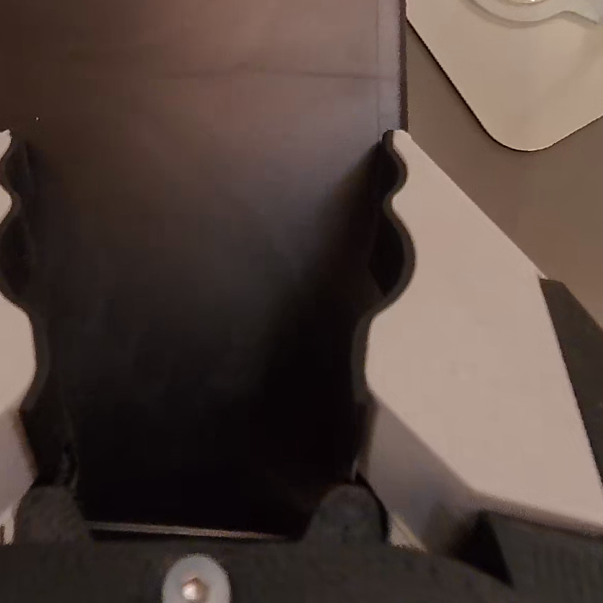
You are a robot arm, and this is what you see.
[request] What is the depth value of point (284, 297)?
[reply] The depth is 143 millimeters.
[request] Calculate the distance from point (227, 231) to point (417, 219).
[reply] Somewhere around 53 millimeters.
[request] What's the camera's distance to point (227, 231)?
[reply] Approximately 141 millimeters.
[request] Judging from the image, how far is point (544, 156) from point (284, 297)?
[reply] The distance is about 305 millimeters.
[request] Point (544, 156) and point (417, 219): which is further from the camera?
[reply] I'd go with point (544, 156).
